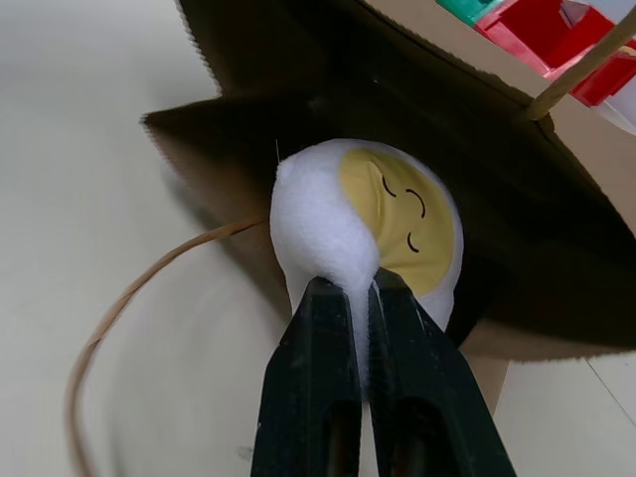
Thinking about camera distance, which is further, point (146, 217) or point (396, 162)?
point (146, 217)

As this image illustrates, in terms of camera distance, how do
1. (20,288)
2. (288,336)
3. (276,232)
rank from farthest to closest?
(20,288)
(276,232)
(288,336)

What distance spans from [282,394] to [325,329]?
0.044ft

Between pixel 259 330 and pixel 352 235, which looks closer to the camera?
pixel 352 235

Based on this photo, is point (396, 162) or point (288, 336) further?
point (396, 162)

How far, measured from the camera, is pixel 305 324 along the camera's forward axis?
71 millimetres

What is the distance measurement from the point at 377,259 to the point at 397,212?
0.082 feet

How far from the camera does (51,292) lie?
0.15 meters

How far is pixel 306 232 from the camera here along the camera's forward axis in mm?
90

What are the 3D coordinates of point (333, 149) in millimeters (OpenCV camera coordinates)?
(6, -26, 112)

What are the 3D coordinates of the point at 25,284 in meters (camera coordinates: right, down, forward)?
(-0.113, 0.018, 0.152)

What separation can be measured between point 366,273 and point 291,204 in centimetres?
2.5

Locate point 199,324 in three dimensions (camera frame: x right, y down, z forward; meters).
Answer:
(-0.048, 0.036, 0.166)

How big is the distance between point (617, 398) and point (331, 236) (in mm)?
234

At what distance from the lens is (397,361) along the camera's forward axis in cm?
6.4

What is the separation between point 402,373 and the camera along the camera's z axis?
6.2cm

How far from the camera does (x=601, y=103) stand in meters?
0.54

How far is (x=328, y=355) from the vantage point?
65mm

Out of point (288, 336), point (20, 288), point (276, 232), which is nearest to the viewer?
point (288, 336)

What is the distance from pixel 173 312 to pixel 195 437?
0.05 metres

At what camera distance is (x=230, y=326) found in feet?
0.56

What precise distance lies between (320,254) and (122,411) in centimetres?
10.2

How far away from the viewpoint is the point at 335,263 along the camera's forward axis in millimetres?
86
